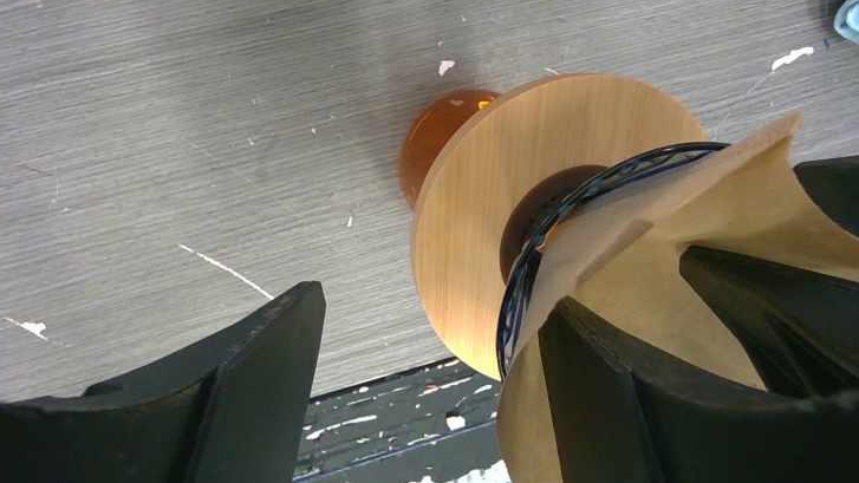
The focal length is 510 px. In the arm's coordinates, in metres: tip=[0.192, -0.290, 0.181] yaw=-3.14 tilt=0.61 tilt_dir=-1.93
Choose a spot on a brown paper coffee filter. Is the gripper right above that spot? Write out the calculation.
Brown paper coffee filter: at (603, 246)
Where the gripper would land: (408, 266)
Offset right in the picture ≈ 0.024 m
Offset up in the picture ≈ 0.031 m
Picture right, in the arm's axes = (cos(yaw), sin(yaw)) = (cos(-3.14), sin(-3.14)) = (-1.000, -0.002)
Picture up, in the arm's axes = (-sin(yaw), cos(yaw)) = (0.002, -1.000)
Move = offset right * picture right + offset up * picture up = 0.024 * (-1.000, -0.002) + 0.031 * (0.002, -1.000) = (-0.024, -0.031) m
New position = tip + move = (0.192, -0.290) + (-0.024, -0.031) = (0.168, -0.321) m
Distance to move = sqrt((-0.024)^2 + (-0.031)^2) = 0.039 m
Lined up (within 0.02 m)? 0.039 >= 0.02, so no
